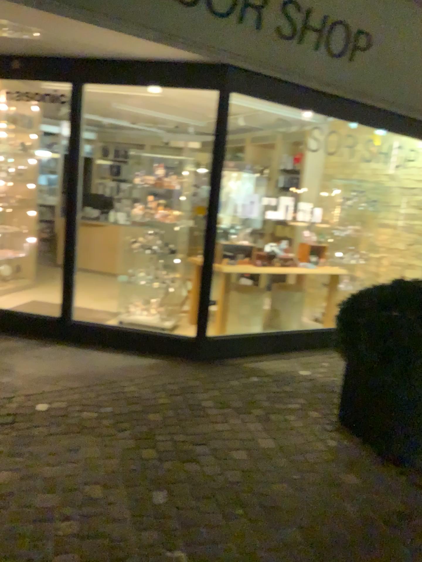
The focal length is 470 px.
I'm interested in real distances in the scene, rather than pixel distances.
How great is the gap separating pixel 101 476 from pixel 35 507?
0.34 m

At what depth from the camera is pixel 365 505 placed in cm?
227

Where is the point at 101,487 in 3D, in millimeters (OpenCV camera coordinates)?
(-509, 993, 2199)

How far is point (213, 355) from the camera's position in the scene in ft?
13.2

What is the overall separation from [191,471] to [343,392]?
3.97 feet

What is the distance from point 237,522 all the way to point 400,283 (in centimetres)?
161

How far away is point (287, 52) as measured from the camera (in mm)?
3742

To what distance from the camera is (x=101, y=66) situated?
3770mm

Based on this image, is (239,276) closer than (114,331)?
No

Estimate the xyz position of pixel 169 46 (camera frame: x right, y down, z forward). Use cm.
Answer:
(-29, -160, 330)

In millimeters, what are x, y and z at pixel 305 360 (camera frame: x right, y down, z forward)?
(850, 761, 4203)

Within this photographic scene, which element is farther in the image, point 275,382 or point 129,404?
point 275,382

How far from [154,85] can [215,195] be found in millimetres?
992

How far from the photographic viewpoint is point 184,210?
4906 millimetres

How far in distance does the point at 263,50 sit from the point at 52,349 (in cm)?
290

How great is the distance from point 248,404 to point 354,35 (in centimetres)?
321

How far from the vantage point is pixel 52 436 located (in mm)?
2561

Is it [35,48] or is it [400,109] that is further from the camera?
[400,109]

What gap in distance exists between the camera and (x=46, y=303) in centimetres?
445

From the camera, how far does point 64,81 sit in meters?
3.92

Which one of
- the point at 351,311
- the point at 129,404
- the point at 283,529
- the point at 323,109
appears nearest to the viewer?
the point at 283,529

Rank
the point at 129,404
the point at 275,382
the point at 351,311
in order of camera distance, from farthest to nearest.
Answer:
the point at 275,382
the point at 129,404
the point at 351,311

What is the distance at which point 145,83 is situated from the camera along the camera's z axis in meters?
3.75
